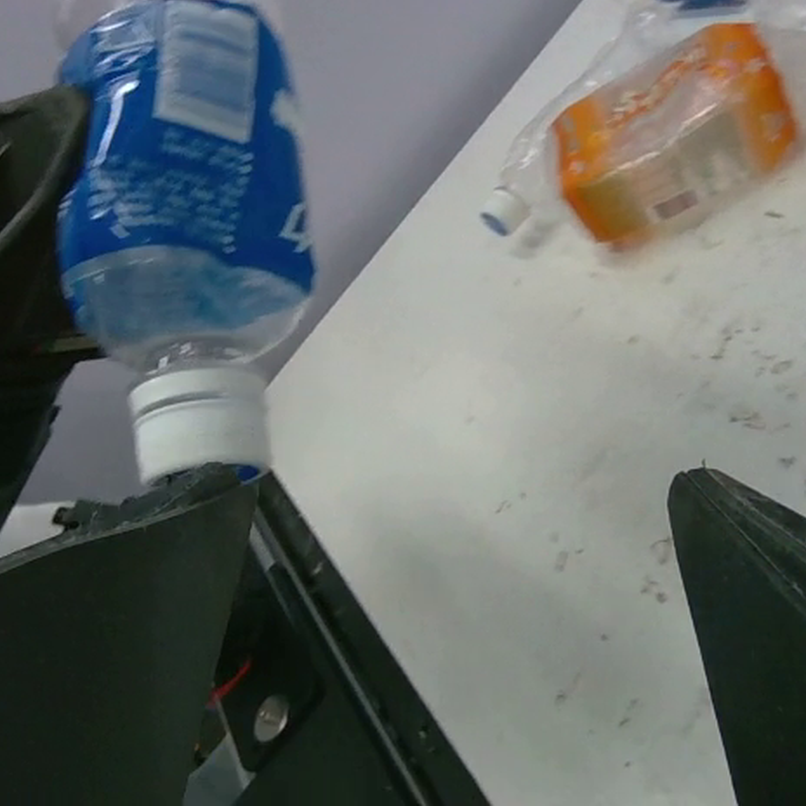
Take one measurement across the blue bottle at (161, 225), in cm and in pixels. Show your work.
Actual size: about 5.6 cm
Endpoints: (59, 229), (304, 221)
Apparent size = sqrt((304 - 59)^2 + (229 - 221)^2) = 245 px
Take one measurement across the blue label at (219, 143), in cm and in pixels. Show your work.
Actual size: about 4.9 cm
Endpoints: (87, 142), (297, 144)
Apparent size = sqrt((297 - 87)^2 + (144 - 142)^2) = 210 px
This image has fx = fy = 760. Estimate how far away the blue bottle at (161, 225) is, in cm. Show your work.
Distance = focal length * actual size / apparent size = 760 * 5.6 / 245 = 17.4 cm
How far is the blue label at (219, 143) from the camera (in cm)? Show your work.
Distance = focal length * actual size / apparent size = 760 * 4.9 / 210 = 17.7 cm
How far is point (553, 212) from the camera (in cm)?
57.6
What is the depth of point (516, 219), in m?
0.563
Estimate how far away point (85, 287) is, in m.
0.172
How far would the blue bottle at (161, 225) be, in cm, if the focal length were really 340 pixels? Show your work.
Distance = focal length * actual size / apparent size = 340 * 5.6 / 245 = 7.8 cm
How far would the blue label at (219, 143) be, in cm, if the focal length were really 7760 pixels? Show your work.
Distance = focal length * actual size / apparent size = 7760 * 4.9 / 210 = 181.1 cm
